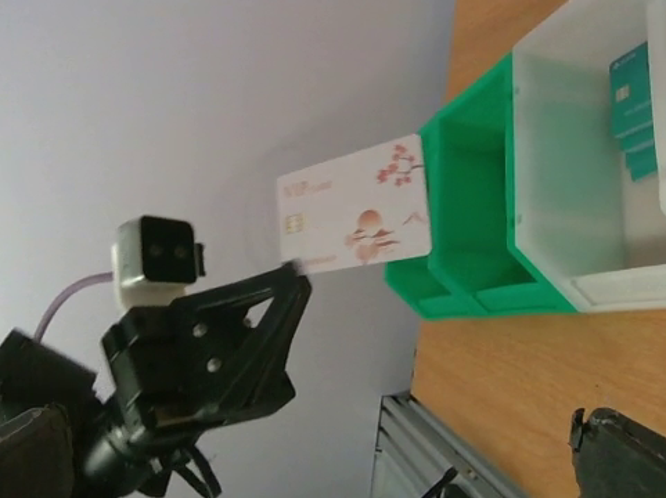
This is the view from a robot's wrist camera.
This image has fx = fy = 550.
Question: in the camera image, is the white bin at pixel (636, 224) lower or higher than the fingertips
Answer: Higher.

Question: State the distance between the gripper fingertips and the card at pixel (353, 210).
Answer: 6.7 in.

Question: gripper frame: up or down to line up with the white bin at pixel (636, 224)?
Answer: Down.

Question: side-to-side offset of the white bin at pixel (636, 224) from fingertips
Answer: Right: 8.0 in.

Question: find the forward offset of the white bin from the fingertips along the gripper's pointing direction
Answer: 9.9 in.

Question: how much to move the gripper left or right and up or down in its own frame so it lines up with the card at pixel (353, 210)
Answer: Right: 0.6 in, down: 1.0 in.

